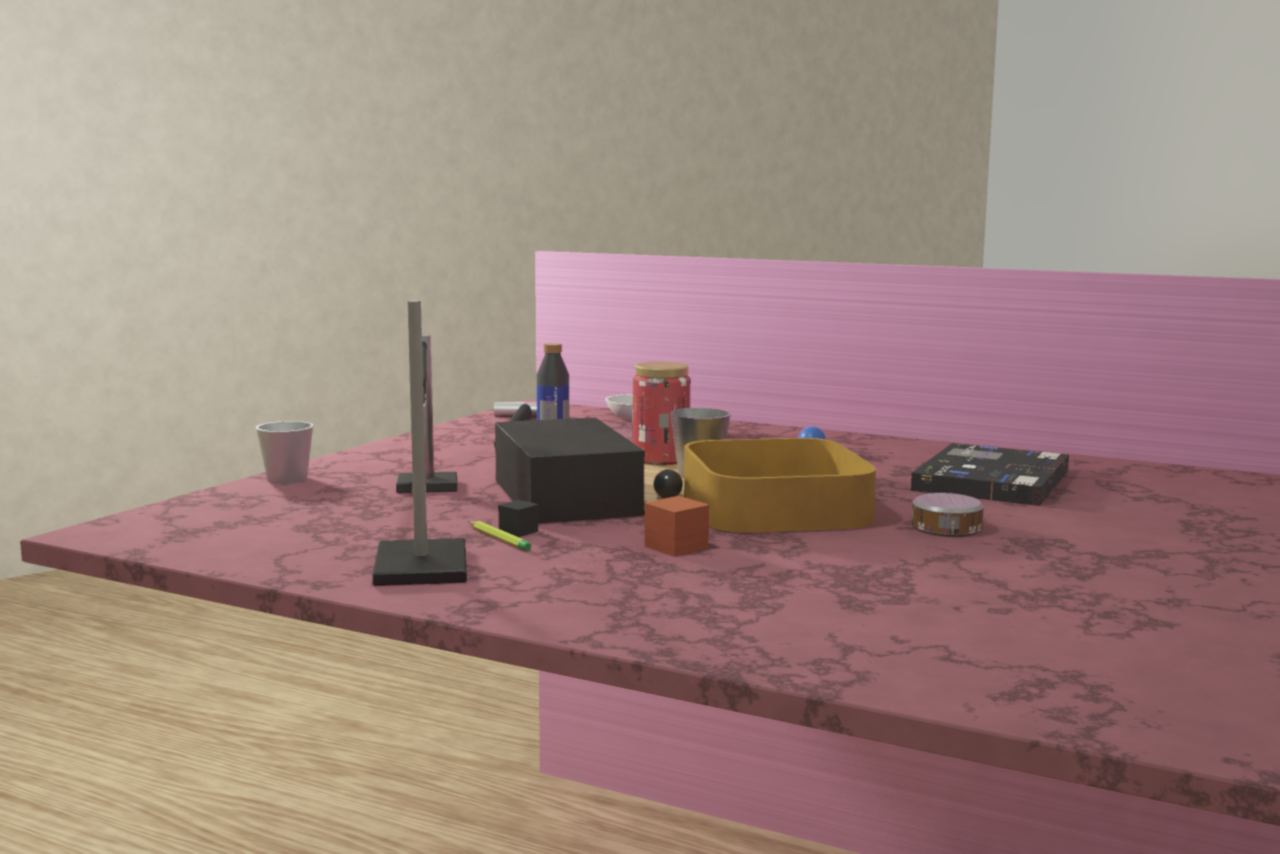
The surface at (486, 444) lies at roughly 2.03 m from the camera.
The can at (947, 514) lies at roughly 1.51 m from the camera.
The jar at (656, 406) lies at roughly 1.86 m from the camera.
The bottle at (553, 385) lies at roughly 2.00 m from the camera.
